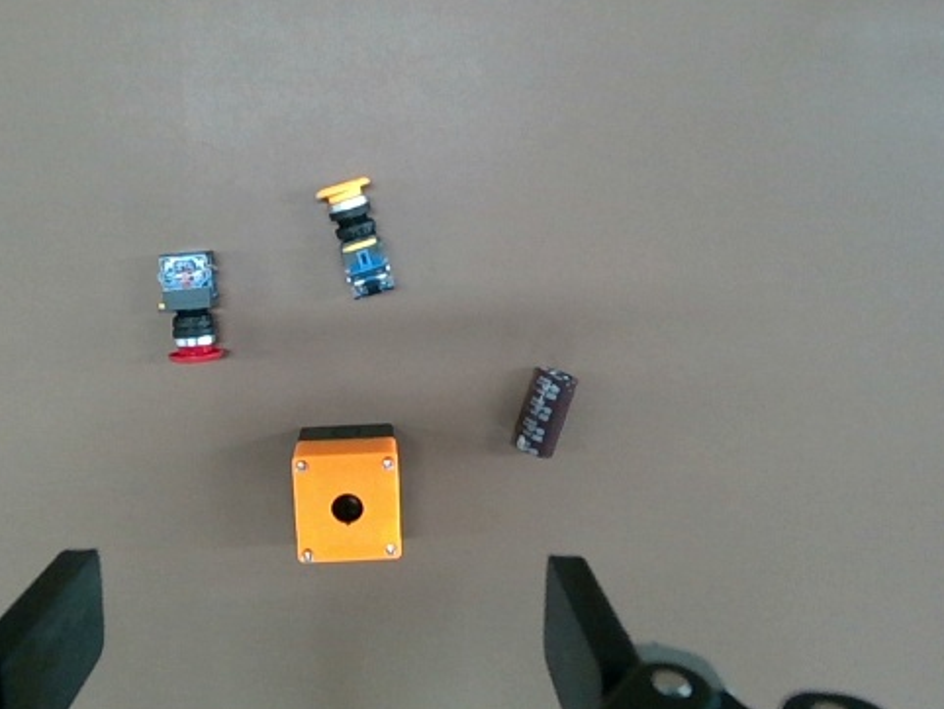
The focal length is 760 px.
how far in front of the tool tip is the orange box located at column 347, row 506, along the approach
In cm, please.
35.0 cm.
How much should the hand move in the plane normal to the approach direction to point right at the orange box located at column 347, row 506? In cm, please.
Left: 0.9 cm; down: 12.5 cm.
